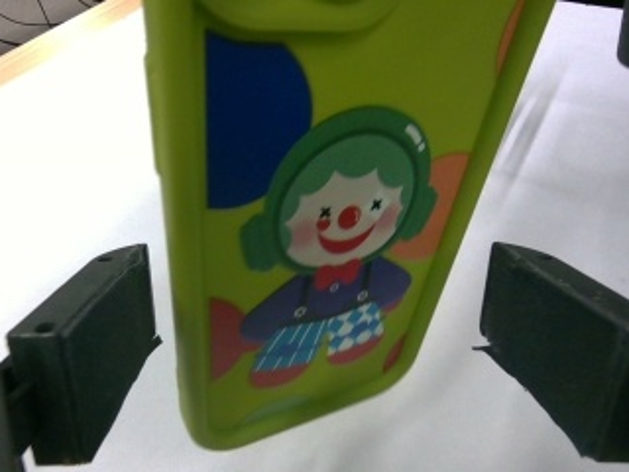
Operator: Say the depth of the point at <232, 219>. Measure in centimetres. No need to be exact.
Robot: 9
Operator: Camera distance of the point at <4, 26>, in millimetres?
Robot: 1668
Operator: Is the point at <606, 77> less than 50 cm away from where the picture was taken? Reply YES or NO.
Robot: YES
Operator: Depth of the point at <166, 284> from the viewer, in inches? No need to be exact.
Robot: 9
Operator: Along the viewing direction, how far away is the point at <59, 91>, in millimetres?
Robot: 331
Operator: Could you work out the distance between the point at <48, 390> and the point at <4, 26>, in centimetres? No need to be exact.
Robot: 222
